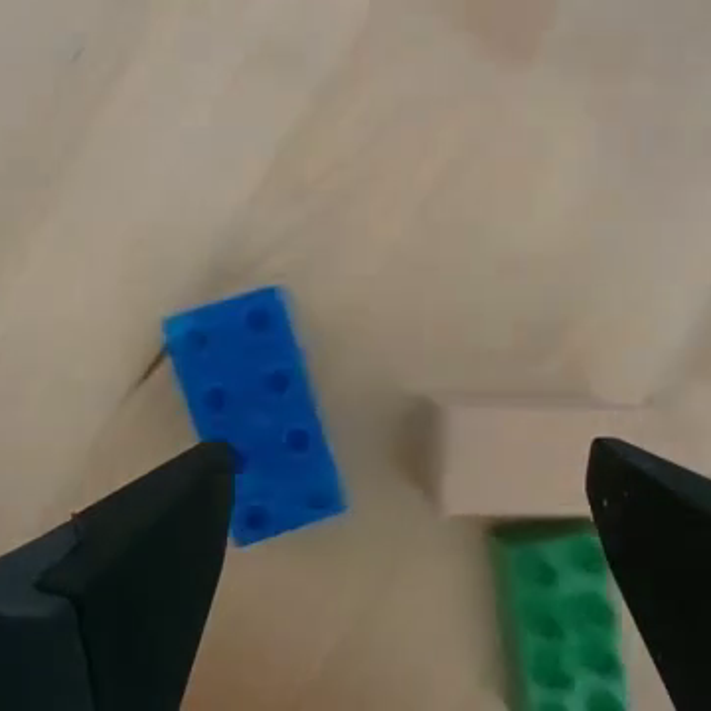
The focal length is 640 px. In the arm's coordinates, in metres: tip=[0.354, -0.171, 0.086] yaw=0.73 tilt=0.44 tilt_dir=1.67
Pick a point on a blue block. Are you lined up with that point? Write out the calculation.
Blue block: at (255, 417)
Going straight down, the gripper lands at: (321, 434)
Offset right in the image: about -0.017 m
Offset up in the image: about 0.005 m
Image right, in the arm's axes = (cos(yaw), sin(yaw)) = (cos(0.73), sin(0.73)) = (0.745, 0.667)
Image up, in the arm's axes = (-sin(yaw), cos(yaw)) = (-0.667, 0.745)
Move = offset right * image right + offset up * image up = -0.017 * (0.745, 0.667) + 0.005 * (-0.667, 0.745) = (-0.016, -0.008) m
New position = tip + move = (0.354, -0.171) + (-0.016, -0.008) = (0.338, -0.179) m
Distance to move = sqrt((-0.016)^2 + (-0.008)^2) = 0.018 m
Lined up (within 0.02 m)? 0.018 < 0.02, so yes
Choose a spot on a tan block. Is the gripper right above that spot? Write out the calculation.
Tan block: at (526, 459)
Going straight down, the gripper lands at: (321, 434)
Offset right in the image: about 0.059 m
Offset up in the image: about -0.008 m
Image right, in the arm's axes = (cos(yaw), sin(yaw)) = (cos(0.73), sin(0.73)) = (0.745, 0.667)
Image up, in the arm's axes = (-sin(yaw), cos(yaw)) = (-0.667, 0.745)
Move = offset right * image right + offset up * image up = 0.059 * (0.745, 0.667) + (-0.008) * (-0.667, 0.745) = (0.049, 0.033) m
New position = tip + move = (0.354, -0.171) + (0.049, 0.033) = (0.403, -0.138) m
Distance to move = sqrt(0.049^2 + 0.033^2) = 0.059 m
Lined up (within 0.02 m)? 0.059 >= 0.02, so no
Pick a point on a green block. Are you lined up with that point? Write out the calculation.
Green block: at (559, 613)
Going straight down, the gripper lands at: (321, 434)
Offset right in the image: about 0.076 m
Offset up in the image: about -0.057 m
Image right, in the arm's axes = (cos(yaw), sin(yaw)) = (cos(0.73), sin(0.73)) = (0.745, 0.667)
Image up, in the arm's axes = (-sin(yaw), cos(yaw)) = (-0.667, 0.745)
Move = offset right * image right + offset up * image up = 0.076 * (0.745, 0.667) + (-0.057) * (-0.667, 0.745) = (0.095, 0.008) m
New position = tip + move = (0.354, -0.171) + (0.095, 0.008) = (0.449, -0.163) m
Distance to move = sqrt(0.095^2 + 0.008^2) = 0.095 m
Lined up (within 0.02 m)? 0.095 >= 0.02, so no
